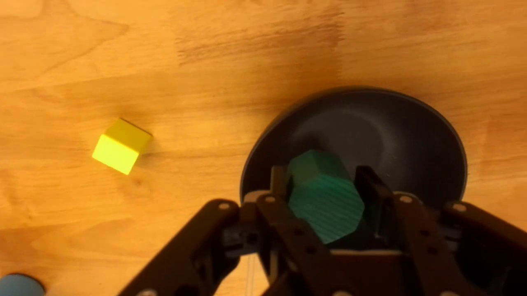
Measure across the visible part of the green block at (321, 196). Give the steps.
Actual span ≈ 4.9 cm
Endpoints: (299, 155), (343, 236)
Apparent span = √((343 - 299)² + (236 - 155)²) = 92 px
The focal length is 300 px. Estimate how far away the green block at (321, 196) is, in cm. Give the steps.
Depth = focal length · actual span / apparent span = 300 · 4.9 / 92 = 16.0 cm
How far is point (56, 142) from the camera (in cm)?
29.3
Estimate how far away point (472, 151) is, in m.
0.285
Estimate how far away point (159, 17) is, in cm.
23.6
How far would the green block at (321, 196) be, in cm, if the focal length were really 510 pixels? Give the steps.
Depth = focal length · actual span / apparent span = 510 · 4.9 / 92 = 27.2 cm
